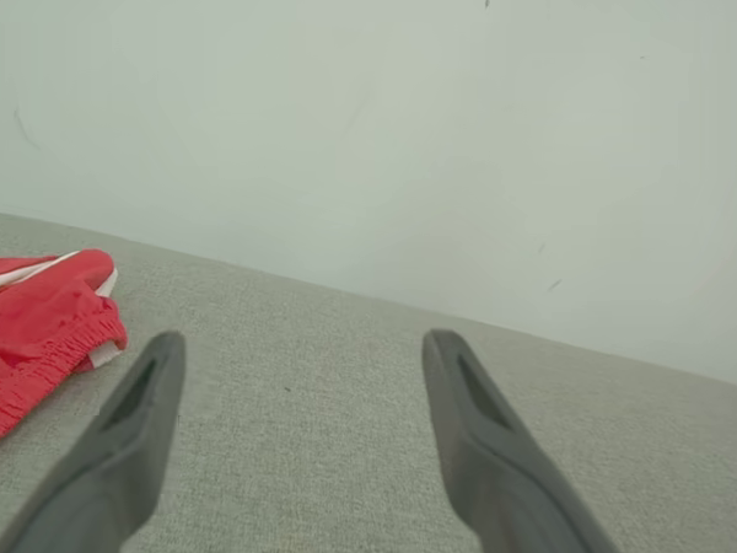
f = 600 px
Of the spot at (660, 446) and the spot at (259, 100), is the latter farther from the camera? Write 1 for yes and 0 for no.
1
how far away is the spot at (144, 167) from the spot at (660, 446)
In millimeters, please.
Straight line: 480 mm.
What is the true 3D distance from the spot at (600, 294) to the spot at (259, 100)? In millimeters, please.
They're about 415 mm apart.
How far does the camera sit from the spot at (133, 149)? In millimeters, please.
Roughly 559 mm.
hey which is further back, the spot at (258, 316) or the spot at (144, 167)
The spot at (144, 167) lies farther out.
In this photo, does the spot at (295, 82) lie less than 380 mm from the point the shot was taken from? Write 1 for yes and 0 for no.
0
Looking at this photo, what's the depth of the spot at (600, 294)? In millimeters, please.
I'd estimate 686 mm.
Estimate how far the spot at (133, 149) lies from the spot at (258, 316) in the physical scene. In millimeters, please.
Best guess: 291 mm.
